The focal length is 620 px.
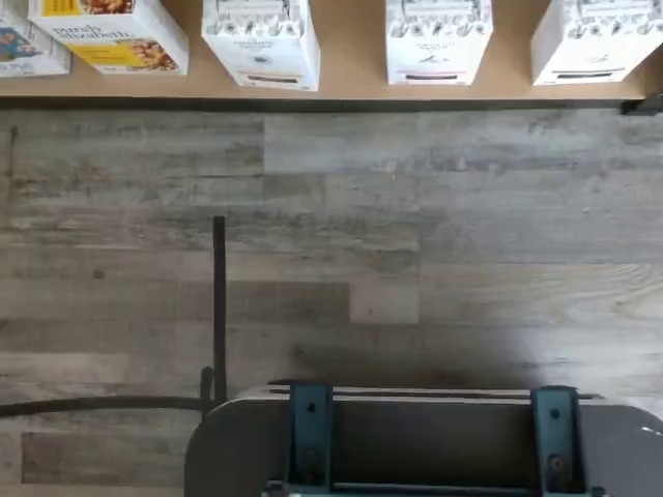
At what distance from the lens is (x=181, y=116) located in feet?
3.309

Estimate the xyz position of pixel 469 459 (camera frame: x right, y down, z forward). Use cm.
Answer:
(12.7, 19.6, 61.7)

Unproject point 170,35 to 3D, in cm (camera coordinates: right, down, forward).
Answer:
(-23.0, -30.3, 85.0)

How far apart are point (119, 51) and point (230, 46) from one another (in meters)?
0.176

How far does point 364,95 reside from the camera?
2.994ft

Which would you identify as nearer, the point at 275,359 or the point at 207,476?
the point at 207,476

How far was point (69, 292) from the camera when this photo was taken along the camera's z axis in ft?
3.310

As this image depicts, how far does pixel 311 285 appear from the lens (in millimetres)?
974

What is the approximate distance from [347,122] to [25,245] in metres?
0.557

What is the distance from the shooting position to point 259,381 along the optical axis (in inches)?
38.34

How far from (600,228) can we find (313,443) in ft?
1.914

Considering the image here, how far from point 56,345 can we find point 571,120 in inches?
34.56

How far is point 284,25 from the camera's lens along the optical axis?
73.4 cm

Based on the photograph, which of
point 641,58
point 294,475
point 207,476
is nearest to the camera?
point 294,475

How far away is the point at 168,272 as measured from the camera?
39.21 inches

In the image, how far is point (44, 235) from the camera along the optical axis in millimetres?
1017

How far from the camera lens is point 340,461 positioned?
2.064 ft

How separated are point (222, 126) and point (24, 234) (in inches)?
14.43

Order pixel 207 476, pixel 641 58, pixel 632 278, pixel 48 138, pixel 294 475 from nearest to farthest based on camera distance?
pixel 294 475 → pixel 207 476 → pixel 641 58 → pixel 632 278 → pixel 48 138

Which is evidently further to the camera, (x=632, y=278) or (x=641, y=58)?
(x=632, y=278)

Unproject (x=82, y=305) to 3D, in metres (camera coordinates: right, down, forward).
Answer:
(-0.413, 0.074, 1.006)

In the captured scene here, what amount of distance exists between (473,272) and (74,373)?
650mm

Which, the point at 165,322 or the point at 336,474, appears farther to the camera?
the point at 165,322
